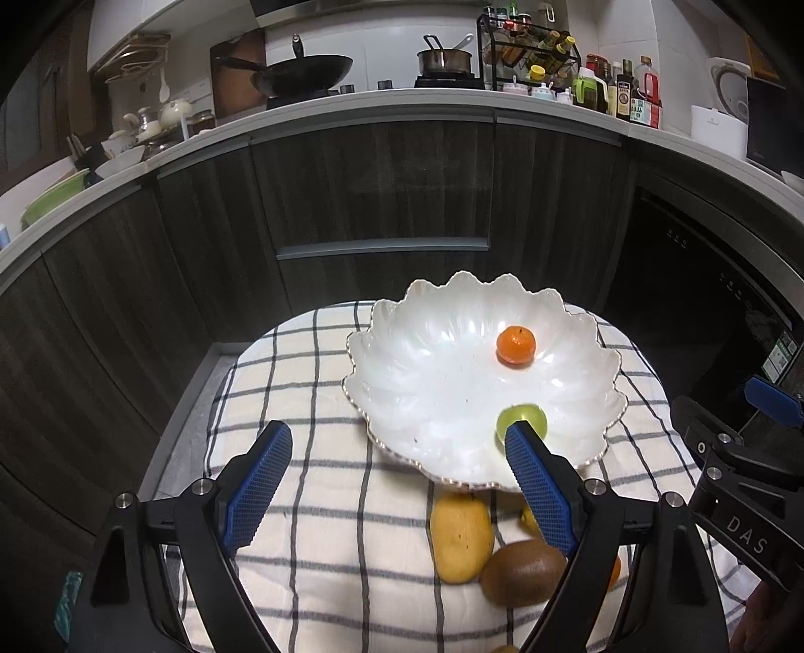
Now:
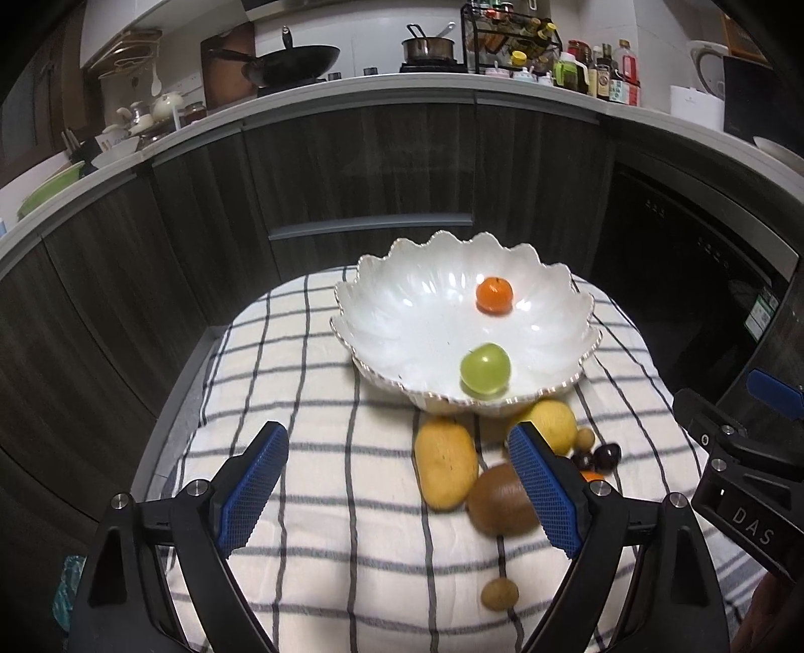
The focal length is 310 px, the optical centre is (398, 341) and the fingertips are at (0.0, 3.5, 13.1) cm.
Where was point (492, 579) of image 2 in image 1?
[500, 645]
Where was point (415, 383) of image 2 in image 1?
[431, 450]
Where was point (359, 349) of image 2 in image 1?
[372, 411]
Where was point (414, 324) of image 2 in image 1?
[432, 377]
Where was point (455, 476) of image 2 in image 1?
[470, 555]
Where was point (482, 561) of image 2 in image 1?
[491, 629]
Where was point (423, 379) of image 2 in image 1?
[440, 443]
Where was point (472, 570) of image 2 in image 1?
[481, 637]
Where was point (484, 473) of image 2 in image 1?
[500, 549]
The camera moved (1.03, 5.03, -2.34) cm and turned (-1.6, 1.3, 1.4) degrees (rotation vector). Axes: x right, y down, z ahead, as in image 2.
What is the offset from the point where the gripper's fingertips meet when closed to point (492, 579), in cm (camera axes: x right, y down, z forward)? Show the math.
In image 1: (500, 645)
Lens distortion: too large to triangulate
Estimated depth ≈ 17.1 cm
Right of the camera ≈ 7.0 cm
Down from the camera ≈ 17.6 cm
Offset = (right, down, depth) - fingertips = (7.0, 17.6, 17.1) - (0.0, 3.5, 13.1) = (7.0, 14.1, 4.0) cm
Between the fingers? no
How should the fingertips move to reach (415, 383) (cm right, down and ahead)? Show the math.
In image 1: (431, 450)
Lens distortion: too large to triangulate
Estimated depth ≈ 30.7 cm
Right of the camera = (x - centre x) × depth / focal length = (415 - 398) × 30.7 / 310 = 1.7 cm
Down from the camera = (y - centre y) × depth / focal length = (383 - 341) × 30.7 / 310 = 4.2 cm
Offset = (right, down, depth) - fingertips = (1.7, 4.2, 30.7) - (0.0, 3.5, 13.1) = (1.7, 0.7, 17.6) cm
Between the fingers? no
